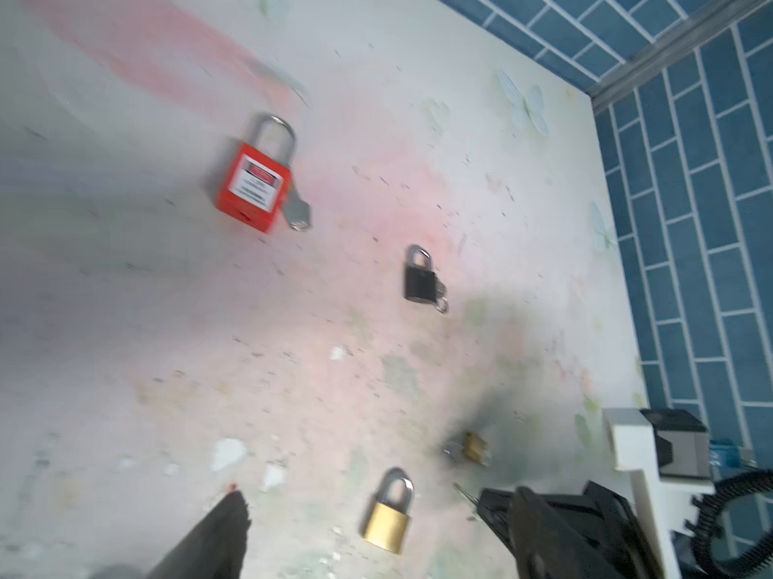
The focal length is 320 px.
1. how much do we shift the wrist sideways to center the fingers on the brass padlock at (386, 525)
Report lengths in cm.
Right by 1 centimetre.
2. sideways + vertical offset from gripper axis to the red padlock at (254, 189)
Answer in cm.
The gripper should go 8 centimetres left and 6 centimetres up.
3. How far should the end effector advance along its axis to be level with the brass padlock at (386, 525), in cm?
10 centimetres.
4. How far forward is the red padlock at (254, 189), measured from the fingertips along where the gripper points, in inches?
7 inches.
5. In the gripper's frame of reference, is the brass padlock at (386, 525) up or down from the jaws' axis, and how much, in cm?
You'd move 16 centimetres down.
